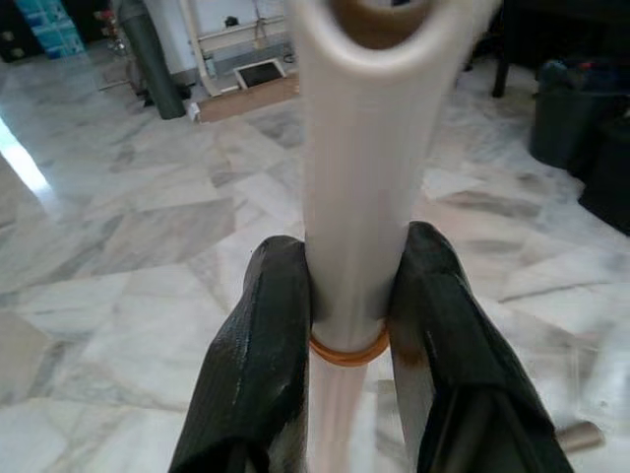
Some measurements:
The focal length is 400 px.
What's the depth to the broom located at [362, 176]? 64 millimetres
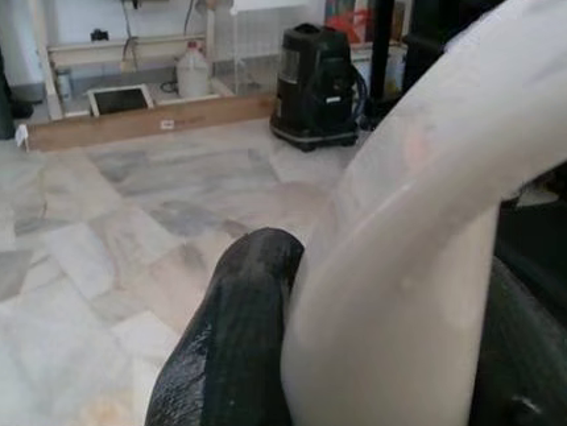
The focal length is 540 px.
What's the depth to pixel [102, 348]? 1082 millimetres
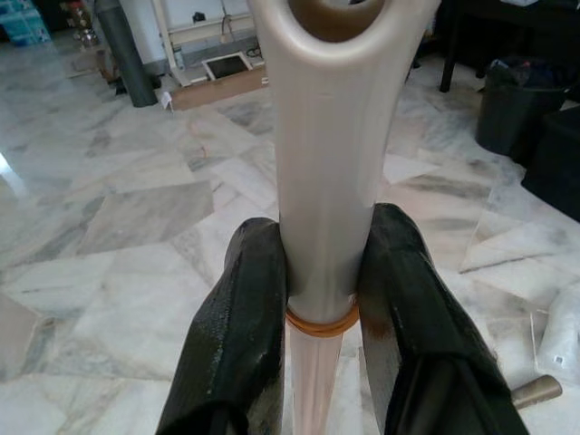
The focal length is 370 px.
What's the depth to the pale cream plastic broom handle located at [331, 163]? 65 millimetres
